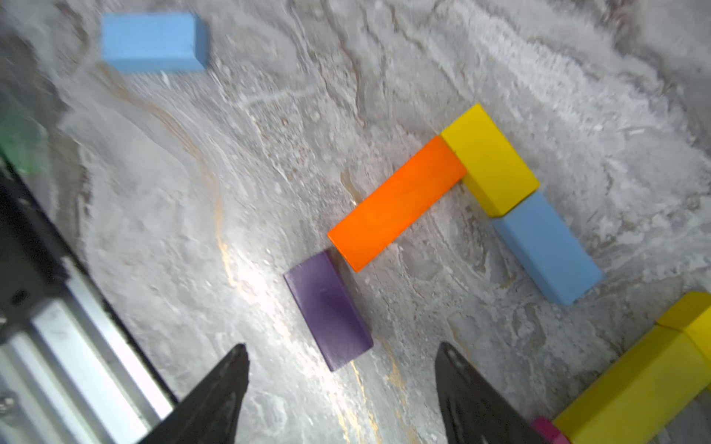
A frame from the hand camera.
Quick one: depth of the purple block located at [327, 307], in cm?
14.7
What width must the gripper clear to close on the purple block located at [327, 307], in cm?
2.9
